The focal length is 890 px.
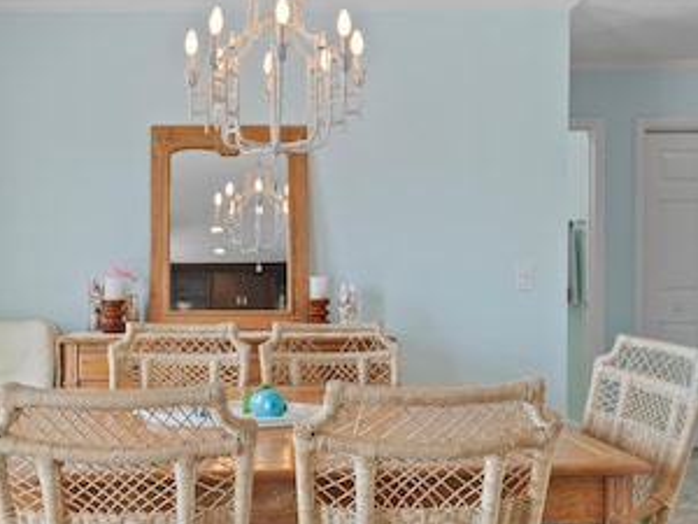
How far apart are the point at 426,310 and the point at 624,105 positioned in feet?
7.69

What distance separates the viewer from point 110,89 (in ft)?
14.1

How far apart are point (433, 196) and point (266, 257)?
875 millimetres

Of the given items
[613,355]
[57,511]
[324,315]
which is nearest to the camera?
[57,511]

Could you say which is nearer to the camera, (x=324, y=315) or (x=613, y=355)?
(x=613, y=355)

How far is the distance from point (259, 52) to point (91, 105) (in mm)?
860

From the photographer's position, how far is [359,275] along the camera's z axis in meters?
4.42

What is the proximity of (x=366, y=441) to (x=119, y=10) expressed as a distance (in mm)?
3302

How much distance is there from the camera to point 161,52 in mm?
4321

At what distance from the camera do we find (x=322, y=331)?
10.5 feet

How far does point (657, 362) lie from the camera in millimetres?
2463

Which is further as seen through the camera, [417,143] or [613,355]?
[417,143]

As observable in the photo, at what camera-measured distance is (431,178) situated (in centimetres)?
447

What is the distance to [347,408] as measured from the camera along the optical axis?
166 centimetres

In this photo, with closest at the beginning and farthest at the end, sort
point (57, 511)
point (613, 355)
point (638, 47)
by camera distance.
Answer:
point (57, 511), point (613, 355), point (638, 47)

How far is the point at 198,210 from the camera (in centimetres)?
432

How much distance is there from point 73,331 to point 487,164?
2.19 m

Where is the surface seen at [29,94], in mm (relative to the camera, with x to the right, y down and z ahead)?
(-1567, -822, 4270)

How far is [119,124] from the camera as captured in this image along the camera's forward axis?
14.2 ft

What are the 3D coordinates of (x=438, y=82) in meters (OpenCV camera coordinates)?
(0.43, -0.87, 4.47)

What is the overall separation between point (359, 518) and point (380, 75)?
10.2ft

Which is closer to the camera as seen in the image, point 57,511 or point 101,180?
point 57,511

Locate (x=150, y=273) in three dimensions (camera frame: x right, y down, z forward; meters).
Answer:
(-0.97, 0.06, 4.29)
